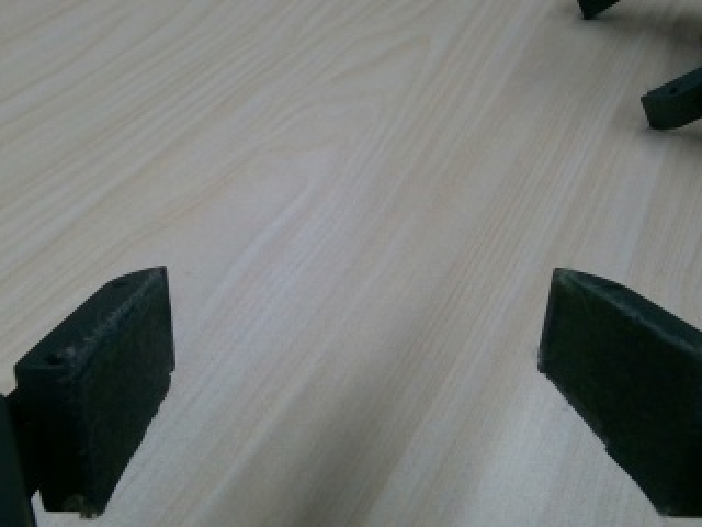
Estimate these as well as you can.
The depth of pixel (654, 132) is 0.240 m.
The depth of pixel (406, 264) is 0.180 m.
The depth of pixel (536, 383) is 0.161 m.
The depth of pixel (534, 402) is 0.158 m.
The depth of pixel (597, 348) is 0.084 m.
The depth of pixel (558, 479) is 0.146 m.
